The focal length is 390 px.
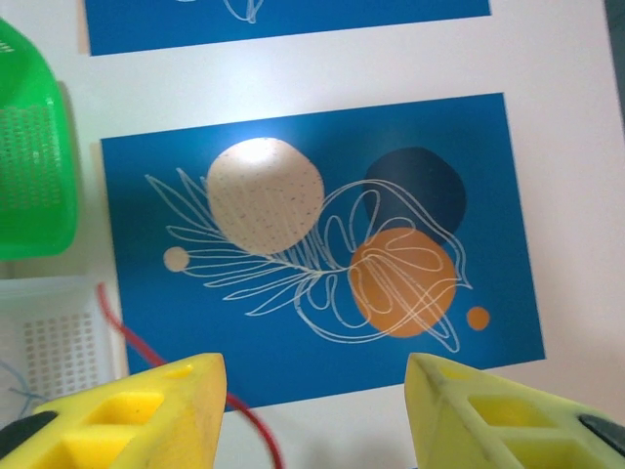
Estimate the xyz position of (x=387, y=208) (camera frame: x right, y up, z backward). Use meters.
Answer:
(0.115, 0.039, -0.574)

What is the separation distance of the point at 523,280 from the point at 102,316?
0.622 m

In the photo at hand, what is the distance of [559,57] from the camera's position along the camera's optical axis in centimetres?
60.1

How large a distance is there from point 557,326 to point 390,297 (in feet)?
0.867

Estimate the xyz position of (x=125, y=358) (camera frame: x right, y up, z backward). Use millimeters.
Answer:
(-265, -177, -545)

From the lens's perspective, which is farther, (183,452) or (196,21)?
(196,21)

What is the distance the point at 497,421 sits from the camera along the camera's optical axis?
7.4cm

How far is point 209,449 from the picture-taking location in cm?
8.1

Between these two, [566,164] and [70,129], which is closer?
[70,129]

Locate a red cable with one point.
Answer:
[115,327]

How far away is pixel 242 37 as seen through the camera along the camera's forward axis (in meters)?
0.573

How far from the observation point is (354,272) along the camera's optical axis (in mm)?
567

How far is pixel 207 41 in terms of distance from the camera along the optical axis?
569 mm

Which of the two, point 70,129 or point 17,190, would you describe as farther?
point 70,129

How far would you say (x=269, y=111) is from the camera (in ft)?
1.871

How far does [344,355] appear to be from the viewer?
22.08 inches

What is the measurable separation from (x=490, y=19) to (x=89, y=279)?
719 millimetres

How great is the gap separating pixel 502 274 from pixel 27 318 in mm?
671
